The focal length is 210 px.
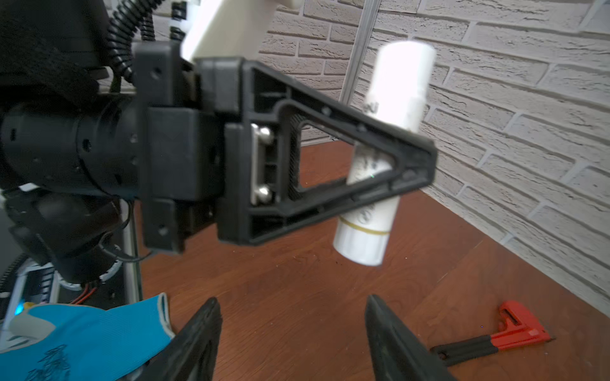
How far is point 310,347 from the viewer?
28.6cm

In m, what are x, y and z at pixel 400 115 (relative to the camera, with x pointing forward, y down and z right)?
(0.086, -0.027, 0.044)

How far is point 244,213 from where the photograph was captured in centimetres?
8.1

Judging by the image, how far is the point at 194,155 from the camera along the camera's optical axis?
66 millimetres

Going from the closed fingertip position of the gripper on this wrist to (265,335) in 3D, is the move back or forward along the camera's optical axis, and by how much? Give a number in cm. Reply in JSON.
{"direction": "forward", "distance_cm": 19.4}

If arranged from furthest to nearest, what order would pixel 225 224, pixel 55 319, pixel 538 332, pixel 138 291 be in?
pixel 538 332
pixel 138 291
pixel 55 319
pixel 225 224

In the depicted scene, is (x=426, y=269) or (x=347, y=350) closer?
(x=347, y=350)

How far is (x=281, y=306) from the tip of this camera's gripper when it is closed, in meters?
0.255

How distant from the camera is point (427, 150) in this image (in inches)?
3.23

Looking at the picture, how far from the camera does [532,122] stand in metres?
0.460

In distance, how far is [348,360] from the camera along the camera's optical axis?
11.04 inches

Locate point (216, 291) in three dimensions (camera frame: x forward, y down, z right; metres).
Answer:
(0.322, 0.149, -0.114)

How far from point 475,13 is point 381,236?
2.243 ft

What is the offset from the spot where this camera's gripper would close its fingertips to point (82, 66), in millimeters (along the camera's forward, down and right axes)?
(7, -104, -98)

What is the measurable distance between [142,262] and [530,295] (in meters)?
0.701

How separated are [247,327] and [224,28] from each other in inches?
12.50

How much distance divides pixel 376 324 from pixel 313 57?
0.733 m

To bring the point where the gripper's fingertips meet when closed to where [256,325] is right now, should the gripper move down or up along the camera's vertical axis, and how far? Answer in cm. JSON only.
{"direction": "down", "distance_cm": 13.1}

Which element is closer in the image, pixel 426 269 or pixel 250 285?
pixel 250 285

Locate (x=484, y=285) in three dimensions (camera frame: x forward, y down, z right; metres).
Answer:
(0.409, 0.180, 0.370)

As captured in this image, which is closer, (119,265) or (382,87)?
(382,87)

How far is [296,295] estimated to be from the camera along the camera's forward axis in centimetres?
33.6

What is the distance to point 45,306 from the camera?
249 mm

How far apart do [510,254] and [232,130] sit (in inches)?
27.03

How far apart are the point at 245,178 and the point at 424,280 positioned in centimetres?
44.6

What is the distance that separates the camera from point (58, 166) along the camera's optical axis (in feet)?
0.338

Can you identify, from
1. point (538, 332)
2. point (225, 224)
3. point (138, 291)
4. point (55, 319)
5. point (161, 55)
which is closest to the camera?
point (161, 55)
